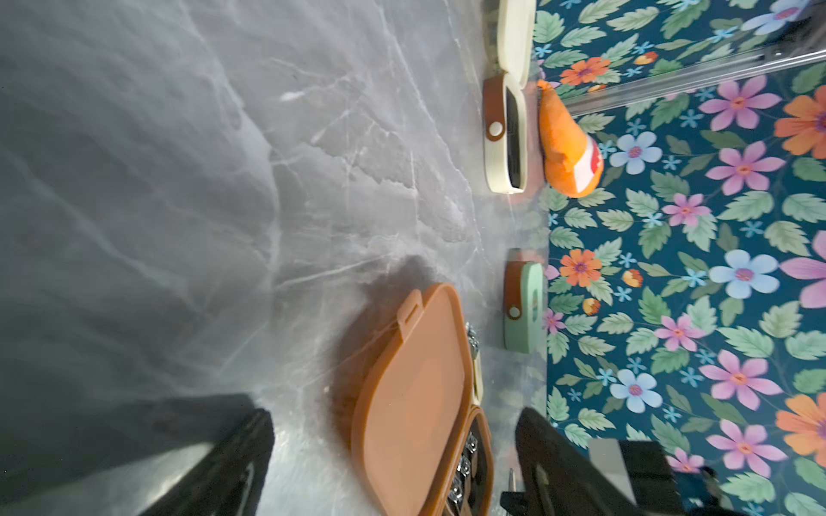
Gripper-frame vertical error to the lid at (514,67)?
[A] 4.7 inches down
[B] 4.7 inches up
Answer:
B
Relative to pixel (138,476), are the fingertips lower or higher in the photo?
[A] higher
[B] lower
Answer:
A
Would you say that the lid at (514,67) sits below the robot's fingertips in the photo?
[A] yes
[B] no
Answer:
B
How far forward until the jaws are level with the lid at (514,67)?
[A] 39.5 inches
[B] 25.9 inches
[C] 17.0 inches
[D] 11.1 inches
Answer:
D
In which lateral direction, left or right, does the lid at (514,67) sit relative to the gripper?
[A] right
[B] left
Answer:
A
